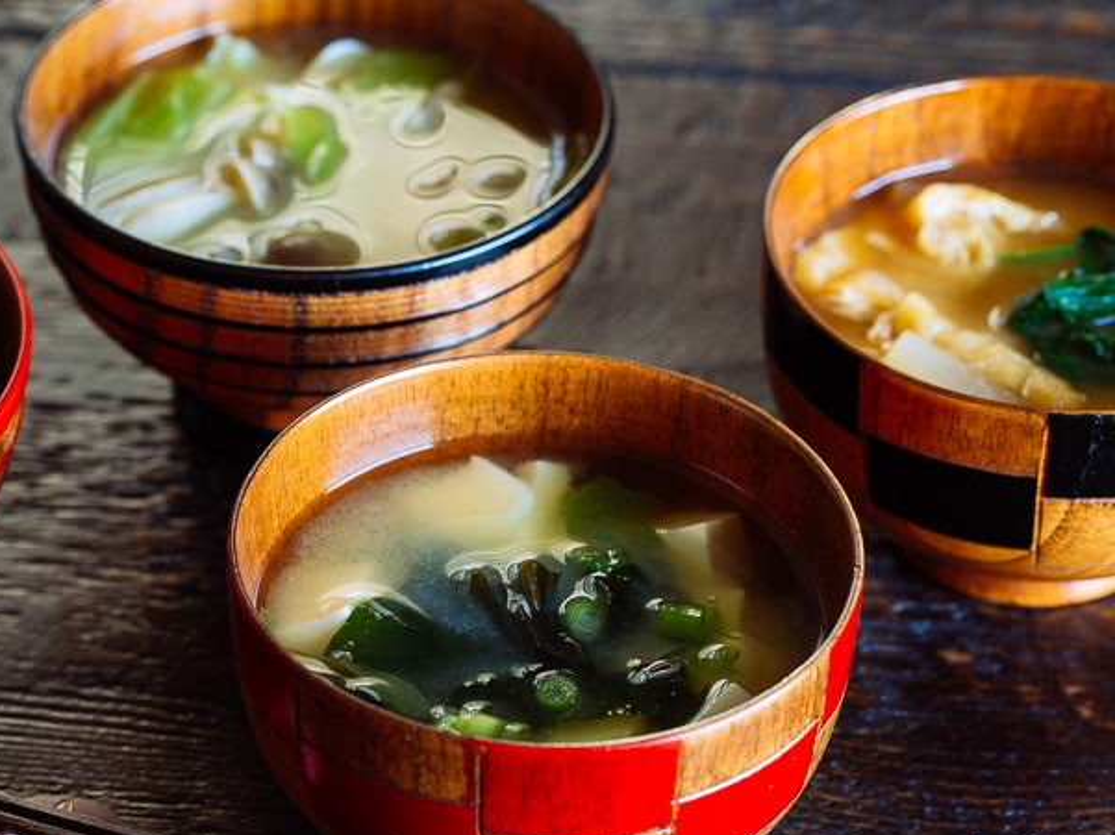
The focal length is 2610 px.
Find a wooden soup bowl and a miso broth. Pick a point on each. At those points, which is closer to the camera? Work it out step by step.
Wooden soup bowl: at (545, 791), depth ≈ 42.6 cm
Miso broth: at (543, 597), depth ≈ 48.8 cm
Comparison: 42.6 < 48.8
Closer to the camera: wooden soup bowl
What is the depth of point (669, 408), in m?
0.506
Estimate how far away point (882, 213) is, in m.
0.598
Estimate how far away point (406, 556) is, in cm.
49.9
